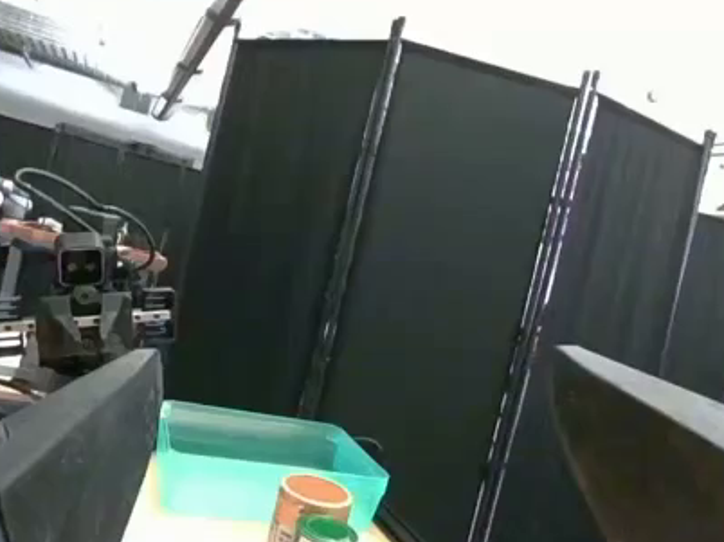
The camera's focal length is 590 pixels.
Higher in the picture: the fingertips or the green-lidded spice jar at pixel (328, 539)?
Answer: the fingertips
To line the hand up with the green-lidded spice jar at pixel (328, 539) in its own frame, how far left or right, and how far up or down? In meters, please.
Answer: right 0.013, down 0.246
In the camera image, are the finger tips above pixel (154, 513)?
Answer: yes
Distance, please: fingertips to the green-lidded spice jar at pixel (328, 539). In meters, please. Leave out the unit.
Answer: 0.320
